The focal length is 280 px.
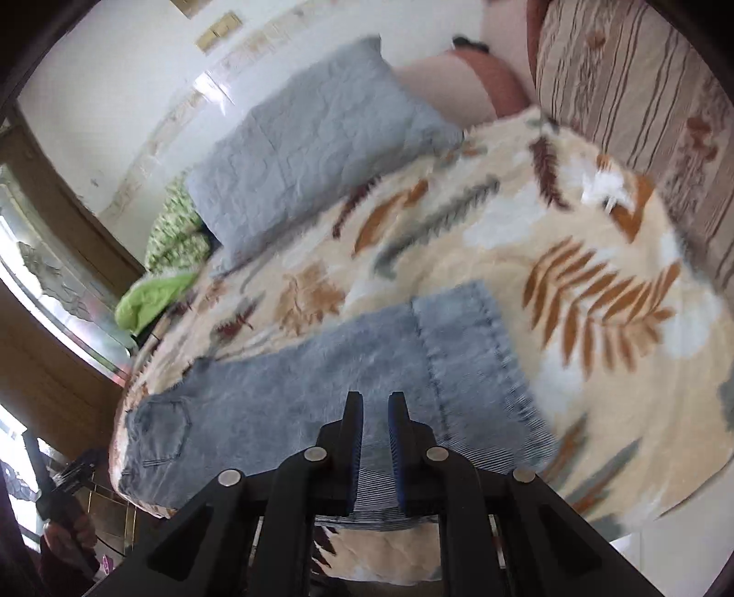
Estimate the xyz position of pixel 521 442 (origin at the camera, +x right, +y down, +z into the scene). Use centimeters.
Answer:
(9.2, 7.3, 14.4)

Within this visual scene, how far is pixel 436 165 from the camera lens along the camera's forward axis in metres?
0.434

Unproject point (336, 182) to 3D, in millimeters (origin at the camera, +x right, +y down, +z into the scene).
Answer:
(-71, -280, 505)

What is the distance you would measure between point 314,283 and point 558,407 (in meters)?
0.350

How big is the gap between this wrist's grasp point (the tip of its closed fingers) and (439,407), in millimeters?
80

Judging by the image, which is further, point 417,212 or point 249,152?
point 249,152

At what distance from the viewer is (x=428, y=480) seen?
6.7 centimetres

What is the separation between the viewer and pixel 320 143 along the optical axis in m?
0.481

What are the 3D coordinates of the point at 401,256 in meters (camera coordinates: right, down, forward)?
(0.034, -0.078, 0.321)

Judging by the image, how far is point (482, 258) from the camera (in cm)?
27.3

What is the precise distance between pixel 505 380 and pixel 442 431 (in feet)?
0.182

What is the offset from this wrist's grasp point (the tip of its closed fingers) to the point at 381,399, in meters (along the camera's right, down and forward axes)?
(0.007, 0.022, 0.081)

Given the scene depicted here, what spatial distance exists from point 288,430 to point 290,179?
0.489 metres

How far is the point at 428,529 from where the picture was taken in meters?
0.155

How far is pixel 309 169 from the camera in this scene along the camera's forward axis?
1.635 ft

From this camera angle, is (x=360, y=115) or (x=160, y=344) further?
(x=160, y=344)

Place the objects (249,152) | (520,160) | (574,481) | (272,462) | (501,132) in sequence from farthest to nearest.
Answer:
1. (249,152)
2. (501,132)
3. (520,160)
4. (272,462)
5. (574,481)

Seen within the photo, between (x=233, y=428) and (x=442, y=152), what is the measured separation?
0.572m

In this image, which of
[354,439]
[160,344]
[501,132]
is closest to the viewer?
[354,439]

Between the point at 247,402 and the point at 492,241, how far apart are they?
330 mm

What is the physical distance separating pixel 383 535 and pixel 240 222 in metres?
0.628

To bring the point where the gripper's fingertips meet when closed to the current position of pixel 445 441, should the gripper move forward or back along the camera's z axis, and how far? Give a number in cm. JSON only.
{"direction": "forward", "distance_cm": 4.2}

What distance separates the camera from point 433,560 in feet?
0.471

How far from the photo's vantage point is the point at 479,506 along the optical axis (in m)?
0.052

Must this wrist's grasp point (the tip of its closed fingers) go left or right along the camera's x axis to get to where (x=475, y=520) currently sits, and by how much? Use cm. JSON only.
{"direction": "right", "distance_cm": 2.2}

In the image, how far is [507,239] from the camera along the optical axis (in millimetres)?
270

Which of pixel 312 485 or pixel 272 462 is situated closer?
pixel 312 485
